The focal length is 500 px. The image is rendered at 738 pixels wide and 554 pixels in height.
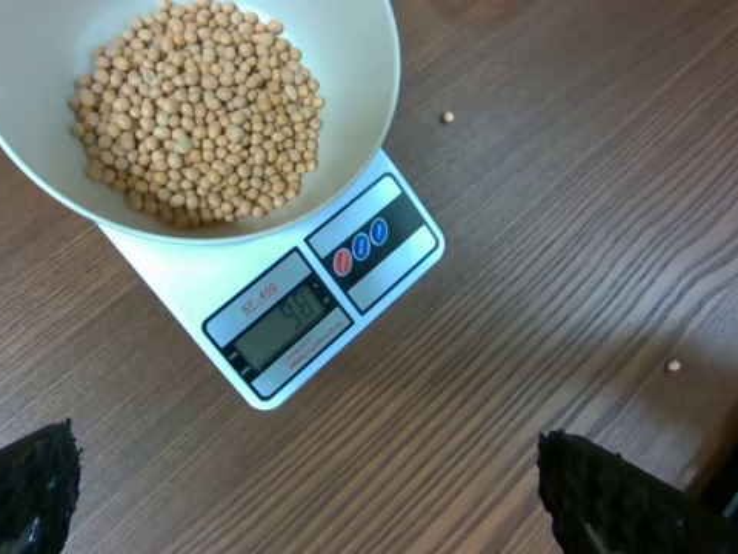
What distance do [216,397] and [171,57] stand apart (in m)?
0.180

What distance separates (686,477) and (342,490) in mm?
246

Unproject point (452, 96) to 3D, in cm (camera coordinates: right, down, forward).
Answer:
(5.5, -12.1, 34.1)

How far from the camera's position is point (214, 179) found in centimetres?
23.2

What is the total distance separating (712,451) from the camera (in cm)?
37.3

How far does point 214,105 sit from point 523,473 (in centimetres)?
28.4

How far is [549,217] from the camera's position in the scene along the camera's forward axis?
13.90 inches

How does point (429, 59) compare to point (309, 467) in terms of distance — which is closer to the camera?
point (309, 467)

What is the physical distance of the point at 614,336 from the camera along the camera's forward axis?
35.8 cm

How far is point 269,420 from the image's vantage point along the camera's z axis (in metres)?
0.278

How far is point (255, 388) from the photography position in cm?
26.2

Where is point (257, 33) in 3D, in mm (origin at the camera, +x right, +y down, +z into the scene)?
(-60, -130, 261)

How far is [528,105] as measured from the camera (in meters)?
0.359

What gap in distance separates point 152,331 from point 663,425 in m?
0.343

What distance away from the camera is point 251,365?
0.858 ft

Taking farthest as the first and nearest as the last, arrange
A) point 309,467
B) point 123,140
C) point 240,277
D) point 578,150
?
point 578,150
point 309,467
point 240,277
point 123,140

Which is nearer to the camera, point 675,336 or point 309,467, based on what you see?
point 309,467

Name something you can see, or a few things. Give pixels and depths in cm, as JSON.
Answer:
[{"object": "bowl", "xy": [2, 142], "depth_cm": 15.7}, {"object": "scale", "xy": [409, 256], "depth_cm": 30.0}]
